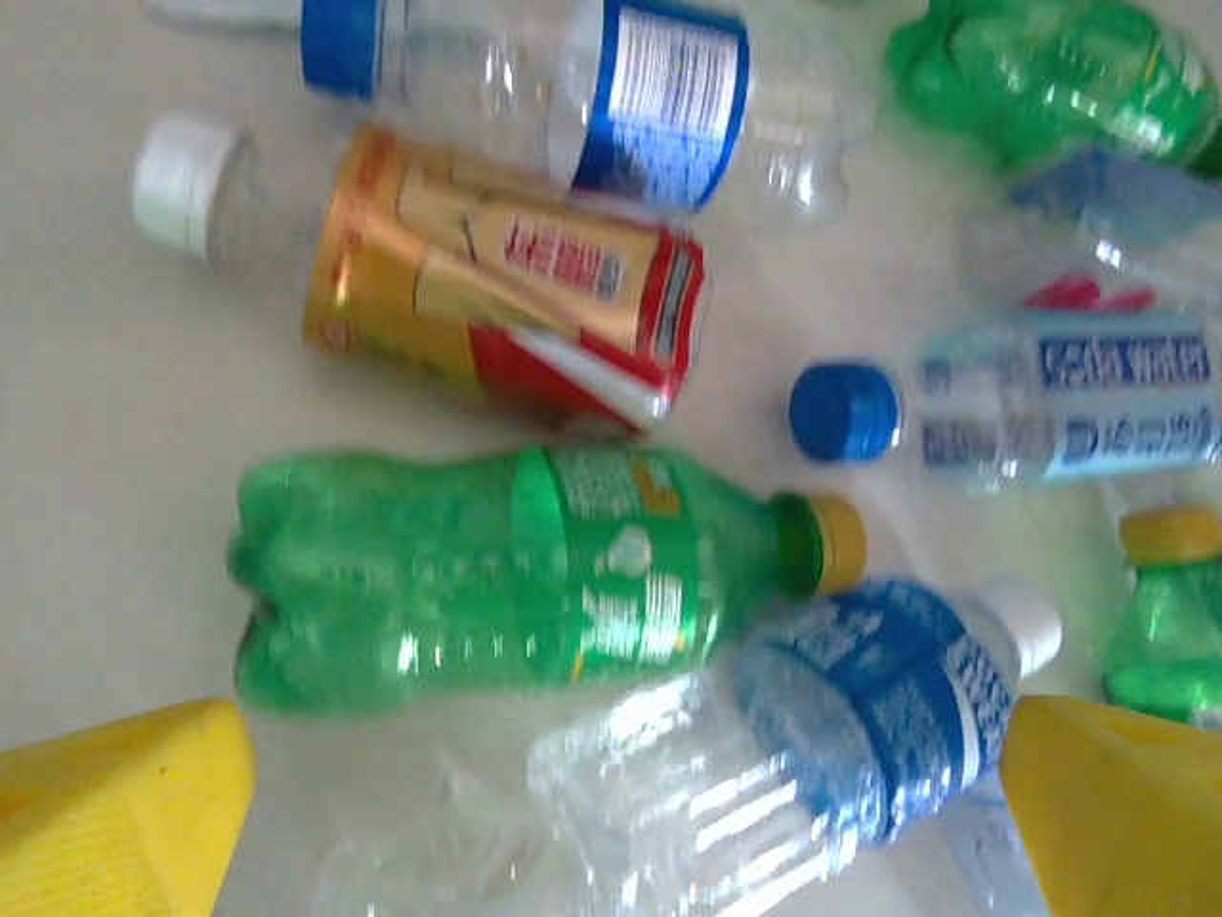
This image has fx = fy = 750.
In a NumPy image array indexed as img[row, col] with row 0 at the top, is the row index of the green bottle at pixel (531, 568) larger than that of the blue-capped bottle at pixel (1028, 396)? yes
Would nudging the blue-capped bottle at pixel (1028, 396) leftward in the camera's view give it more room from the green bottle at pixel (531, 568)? no
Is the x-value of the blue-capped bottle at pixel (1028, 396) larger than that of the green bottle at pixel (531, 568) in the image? yes
